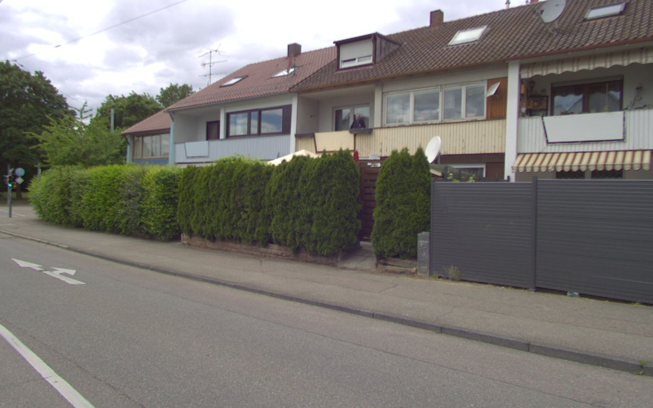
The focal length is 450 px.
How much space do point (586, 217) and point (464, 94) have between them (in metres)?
13.0

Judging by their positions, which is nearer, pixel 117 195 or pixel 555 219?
pixel 555 219

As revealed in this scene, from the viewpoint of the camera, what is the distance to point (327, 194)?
34.3 ft

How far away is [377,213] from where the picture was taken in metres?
11.0

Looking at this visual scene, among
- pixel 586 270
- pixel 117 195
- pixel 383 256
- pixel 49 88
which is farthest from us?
pixel 49 88

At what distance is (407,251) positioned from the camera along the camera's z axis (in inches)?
373

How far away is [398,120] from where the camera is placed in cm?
1756

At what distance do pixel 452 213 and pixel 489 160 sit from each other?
728 centimetres

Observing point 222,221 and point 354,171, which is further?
point 222,221

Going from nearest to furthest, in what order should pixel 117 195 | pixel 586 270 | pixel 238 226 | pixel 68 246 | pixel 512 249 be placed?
pixel 586 270
pixel 512 249
pixel 238 226
pixel 68 246
pixel 117 195

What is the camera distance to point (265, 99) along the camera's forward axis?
68.9ft

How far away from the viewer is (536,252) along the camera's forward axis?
26.2 feet

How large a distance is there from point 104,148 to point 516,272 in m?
31.3

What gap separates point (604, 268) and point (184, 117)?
22.9 metres

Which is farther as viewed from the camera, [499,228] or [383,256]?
[383,256]

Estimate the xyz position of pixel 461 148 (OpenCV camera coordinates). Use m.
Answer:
(4.58, -1.84, 15.82)

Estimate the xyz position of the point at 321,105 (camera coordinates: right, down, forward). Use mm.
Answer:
(-238, -4473, 21089)

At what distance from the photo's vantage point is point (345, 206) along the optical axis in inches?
407

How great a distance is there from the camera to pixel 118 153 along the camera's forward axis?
35624 millimetres

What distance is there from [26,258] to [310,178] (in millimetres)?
8030

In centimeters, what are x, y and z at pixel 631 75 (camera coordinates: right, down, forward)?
(930, -385, 1457)

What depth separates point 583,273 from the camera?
7.60 m

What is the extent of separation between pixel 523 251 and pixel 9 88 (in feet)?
196
